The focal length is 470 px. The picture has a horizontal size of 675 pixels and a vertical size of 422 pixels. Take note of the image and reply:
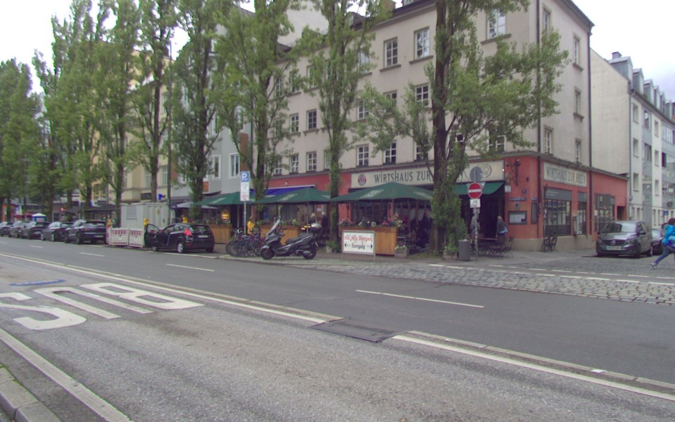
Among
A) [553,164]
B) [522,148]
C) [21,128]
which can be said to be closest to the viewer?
[522,148]

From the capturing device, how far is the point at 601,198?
28.1 metres

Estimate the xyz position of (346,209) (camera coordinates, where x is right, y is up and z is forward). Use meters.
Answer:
(0.65, 0.10, 30.81)

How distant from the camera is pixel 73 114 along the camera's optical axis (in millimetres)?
46884

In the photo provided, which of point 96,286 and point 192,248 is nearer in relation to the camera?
point 96,286

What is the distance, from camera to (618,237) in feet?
71.0

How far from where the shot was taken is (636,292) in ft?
30.4

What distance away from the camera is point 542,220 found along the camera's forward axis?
74.1ft

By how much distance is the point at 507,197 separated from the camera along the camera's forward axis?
22638 millimetres

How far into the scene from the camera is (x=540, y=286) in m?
10.4

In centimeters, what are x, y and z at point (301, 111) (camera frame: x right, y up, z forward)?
(-255, 704, 3424)

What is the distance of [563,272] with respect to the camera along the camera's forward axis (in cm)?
1308

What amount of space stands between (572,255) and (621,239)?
2.42 meters

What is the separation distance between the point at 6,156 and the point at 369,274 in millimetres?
68071

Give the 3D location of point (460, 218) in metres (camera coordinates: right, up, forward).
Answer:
(5.08, -0.28, 18.86)

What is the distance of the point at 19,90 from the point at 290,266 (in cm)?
6520

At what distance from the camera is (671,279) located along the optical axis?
10989mm

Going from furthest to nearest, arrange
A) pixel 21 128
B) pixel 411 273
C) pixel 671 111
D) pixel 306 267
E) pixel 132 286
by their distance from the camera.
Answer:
pixel 21 128
pixel 671 111
pixel 306 267
pixel 411 273
pixel 132 286

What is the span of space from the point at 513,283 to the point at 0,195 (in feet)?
260

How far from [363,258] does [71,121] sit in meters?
38.8

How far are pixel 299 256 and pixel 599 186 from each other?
2243 cm

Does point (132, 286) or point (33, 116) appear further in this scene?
point (33, 116)

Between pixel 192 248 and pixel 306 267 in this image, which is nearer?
pixel 306 267
